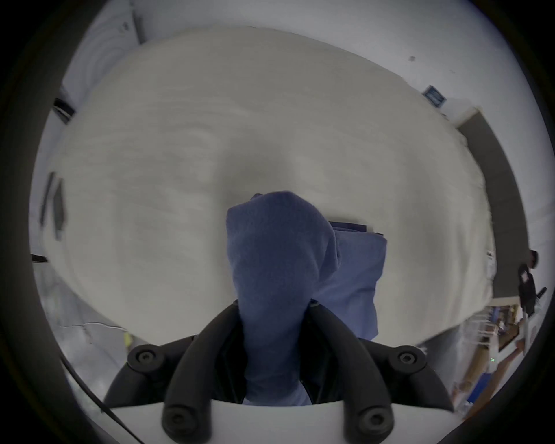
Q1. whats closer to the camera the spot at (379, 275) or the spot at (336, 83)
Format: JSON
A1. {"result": "spot at (379, 275)"}

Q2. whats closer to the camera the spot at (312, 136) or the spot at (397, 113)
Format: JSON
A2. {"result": "spot at (312, 136)"}

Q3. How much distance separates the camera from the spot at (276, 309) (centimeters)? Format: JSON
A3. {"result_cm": 8.3}

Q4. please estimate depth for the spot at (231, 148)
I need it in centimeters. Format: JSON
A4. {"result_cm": 21.1}

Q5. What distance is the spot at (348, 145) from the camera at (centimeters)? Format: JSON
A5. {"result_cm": 24.8}

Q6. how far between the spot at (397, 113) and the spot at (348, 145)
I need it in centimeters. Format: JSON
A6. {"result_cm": 31.2}

